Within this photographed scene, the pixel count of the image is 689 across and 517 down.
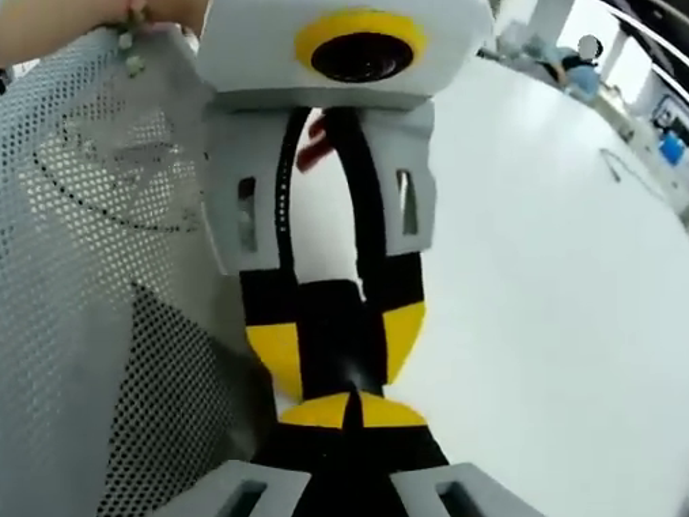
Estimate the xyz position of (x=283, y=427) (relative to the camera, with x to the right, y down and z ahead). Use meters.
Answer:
(-0.018, 0.051, 0.074)

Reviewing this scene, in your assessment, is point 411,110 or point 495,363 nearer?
point 411,110

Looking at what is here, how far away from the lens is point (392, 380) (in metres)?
0.129

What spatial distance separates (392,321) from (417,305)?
0.042 feet

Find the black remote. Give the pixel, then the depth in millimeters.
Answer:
[341,320], 133 millimeters

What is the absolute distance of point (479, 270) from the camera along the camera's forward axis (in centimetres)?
19.0

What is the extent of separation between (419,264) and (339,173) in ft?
0.438

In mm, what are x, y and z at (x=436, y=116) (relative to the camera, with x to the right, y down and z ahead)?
(112, -173, 305)

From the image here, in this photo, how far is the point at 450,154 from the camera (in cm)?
26.2

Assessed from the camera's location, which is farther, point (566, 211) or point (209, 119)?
point (566, 211)

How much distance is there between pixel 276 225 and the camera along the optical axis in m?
0.098

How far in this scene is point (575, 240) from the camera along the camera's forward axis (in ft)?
0.748

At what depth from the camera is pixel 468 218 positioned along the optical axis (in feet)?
0.707

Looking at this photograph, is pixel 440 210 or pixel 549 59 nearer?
pixel 440 210

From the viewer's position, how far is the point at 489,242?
0.673 ft

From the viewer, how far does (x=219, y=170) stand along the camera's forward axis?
8.7 cm

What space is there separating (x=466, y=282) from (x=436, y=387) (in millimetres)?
75

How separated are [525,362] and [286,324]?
157mm
